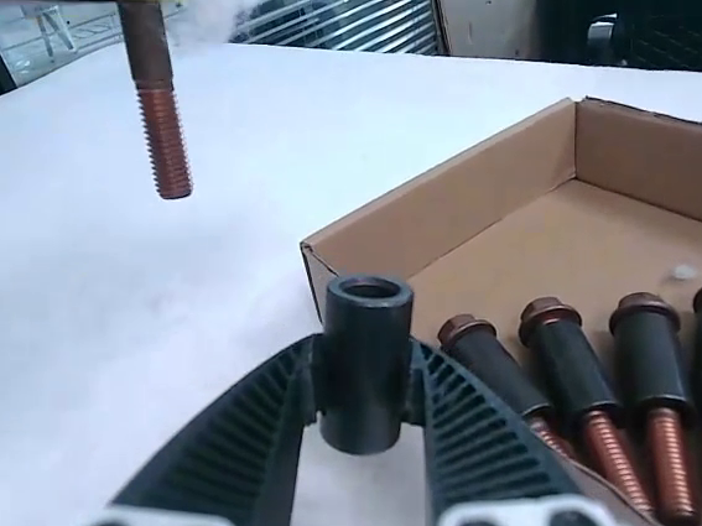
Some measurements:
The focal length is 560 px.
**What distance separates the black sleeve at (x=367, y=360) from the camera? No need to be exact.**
12 centimetres

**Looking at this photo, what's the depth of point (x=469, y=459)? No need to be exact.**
9 centimetres

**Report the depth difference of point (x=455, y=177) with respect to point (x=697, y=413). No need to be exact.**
8 centimetres

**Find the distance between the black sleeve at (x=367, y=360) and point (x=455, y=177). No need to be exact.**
14 centimetres

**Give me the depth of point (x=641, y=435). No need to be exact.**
16 centimetres

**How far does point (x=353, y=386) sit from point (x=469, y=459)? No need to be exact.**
4 centimetres

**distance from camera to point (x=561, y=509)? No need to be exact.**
8 centimetres

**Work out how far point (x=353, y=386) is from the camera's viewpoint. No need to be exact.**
12 centimetres

